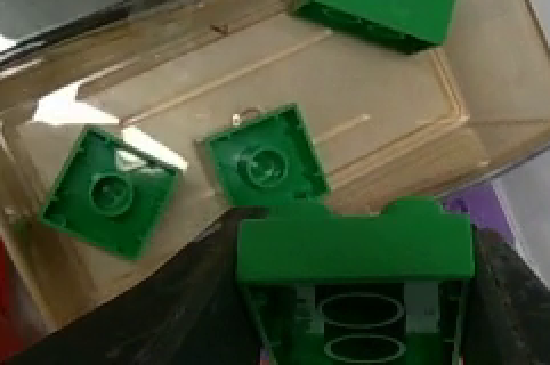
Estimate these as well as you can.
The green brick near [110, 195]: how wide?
approx. 3.1 centimeters
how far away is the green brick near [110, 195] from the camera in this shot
approx. 26.6 centimeters
